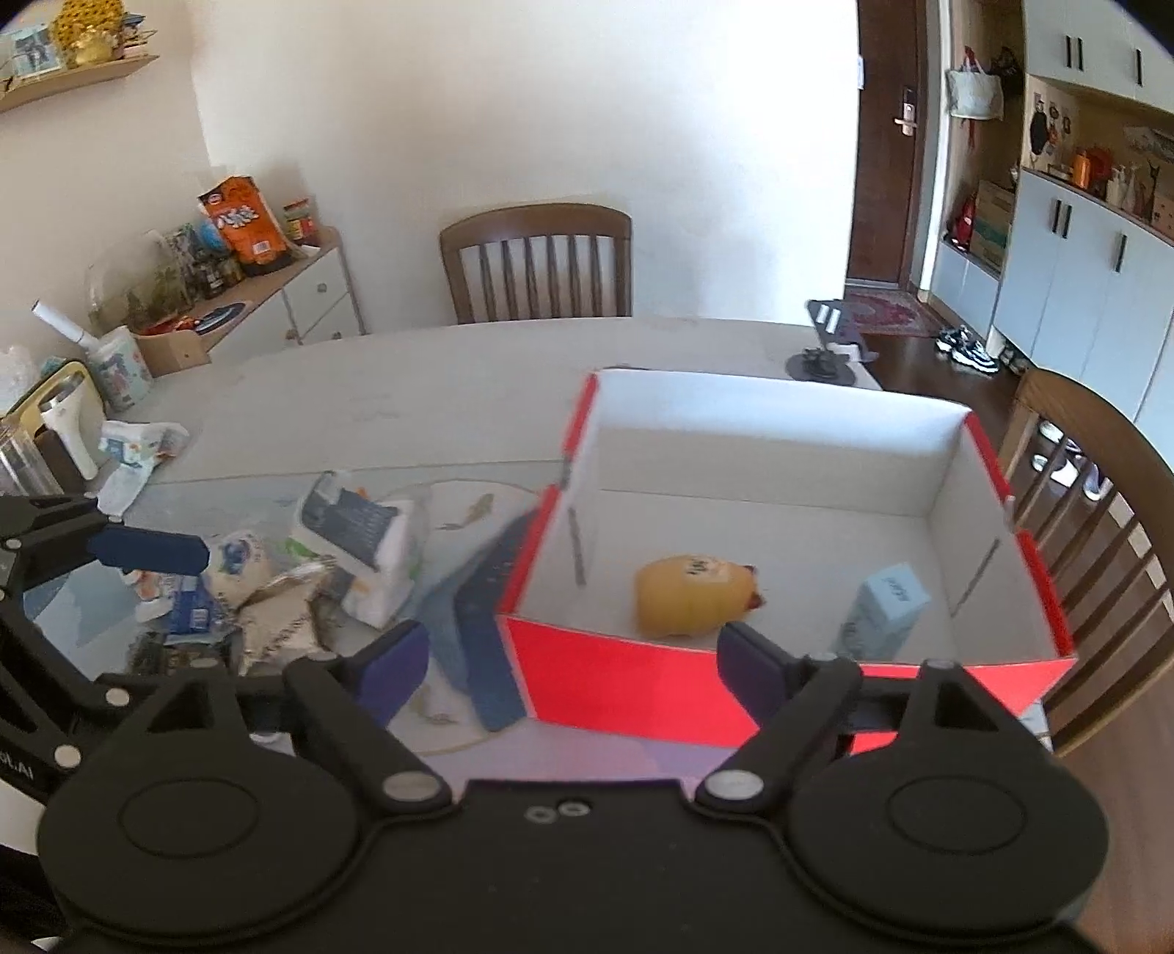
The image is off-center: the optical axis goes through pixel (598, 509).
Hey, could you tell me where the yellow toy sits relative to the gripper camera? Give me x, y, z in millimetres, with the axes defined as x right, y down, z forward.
[65, 53, 304]
